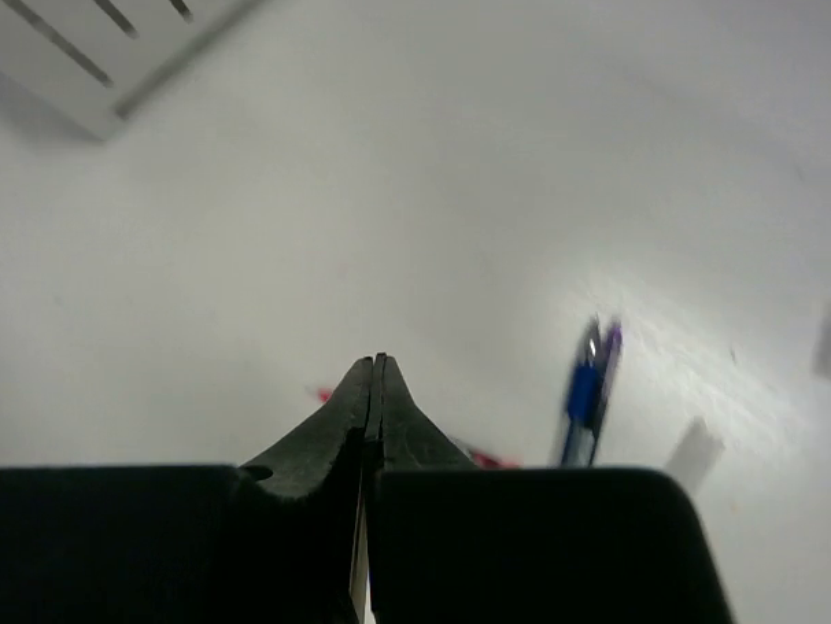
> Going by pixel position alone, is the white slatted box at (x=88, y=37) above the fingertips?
Yes.
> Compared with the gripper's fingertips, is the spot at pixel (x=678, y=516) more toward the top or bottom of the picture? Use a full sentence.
The spot at pixel (x=678, y=516) is nearer the bottom of the picture than the gripper's fingertips.
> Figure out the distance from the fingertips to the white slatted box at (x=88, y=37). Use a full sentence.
The white slatted box is located 270 millimeters from the end effector's fingertips.
